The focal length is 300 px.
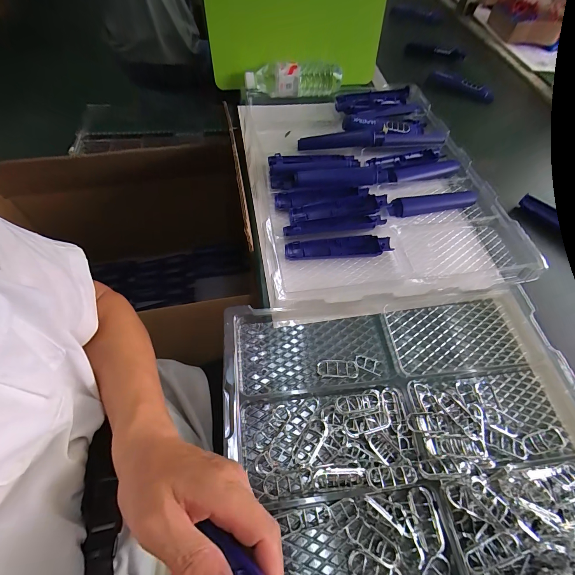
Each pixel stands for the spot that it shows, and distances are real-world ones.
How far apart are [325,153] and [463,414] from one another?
19.58 inches

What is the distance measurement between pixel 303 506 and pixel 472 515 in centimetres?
16.8

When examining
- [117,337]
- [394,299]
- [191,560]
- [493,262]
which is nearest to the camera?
[191,560]

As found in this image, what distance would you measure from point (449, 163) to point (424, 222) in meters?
0.17

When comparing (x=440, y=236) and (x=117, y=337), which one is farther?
(x=440, y=236)

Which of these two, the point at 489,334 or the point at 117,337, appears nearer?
the point at 117,337

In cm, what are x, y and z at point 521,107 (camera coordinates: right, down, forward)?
(68.8, -52.8, 87.7)

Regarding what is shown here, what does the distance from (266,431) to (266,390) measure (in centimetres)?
4.5

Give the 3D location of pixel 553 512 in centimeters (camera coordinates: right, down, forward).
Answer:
(26.2, 22.2, 29.4)

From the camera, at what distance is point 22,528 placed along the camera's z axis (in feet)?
0.69

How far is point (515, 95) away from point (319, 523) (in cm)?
116.4

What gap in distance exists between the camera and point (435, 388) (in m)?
0.38

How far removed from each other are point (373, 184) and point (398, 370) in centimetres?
32.9

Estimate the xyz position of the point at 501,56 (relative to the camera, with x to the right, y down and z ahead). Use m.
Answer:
(0.660, -0.713, 0.923)

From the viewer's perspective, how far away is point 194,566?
0.18 meters

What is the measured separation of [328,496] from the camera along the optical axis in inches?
11.84

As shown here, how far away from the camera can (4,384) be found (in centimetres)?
21.7

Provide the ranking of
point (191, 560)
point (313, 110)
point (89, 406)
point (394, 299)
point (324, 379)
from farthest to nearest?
point (313, 110)
point (394, 299)
point (324, 379)
point (89, 406)
point (191, 560)

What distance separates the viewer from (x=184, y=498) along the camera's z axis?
0.20 m

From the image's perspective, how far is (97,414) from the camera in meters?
0.29

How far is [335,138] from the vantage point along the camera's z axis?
598 millimetres

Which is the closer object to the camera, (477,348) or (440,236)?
(477,348)

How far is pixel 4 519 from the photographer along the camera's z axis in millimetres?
210
